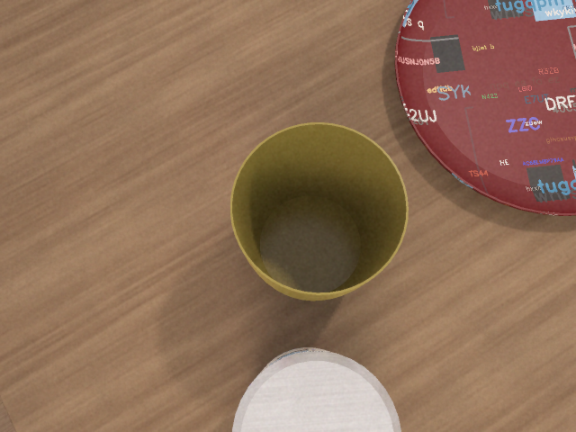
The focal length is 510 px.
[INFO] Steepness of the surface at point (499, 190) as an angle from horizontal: 22 deg
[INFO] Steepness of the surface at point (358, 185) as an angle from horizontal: 85 deg
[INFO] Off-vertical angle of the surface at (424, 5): 62 deg
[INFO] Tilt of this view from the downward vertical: 13 deg
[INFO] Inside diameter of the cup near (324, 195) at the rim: 83 millimeters
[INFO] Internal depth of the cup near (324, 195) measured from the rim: 105 millimeters
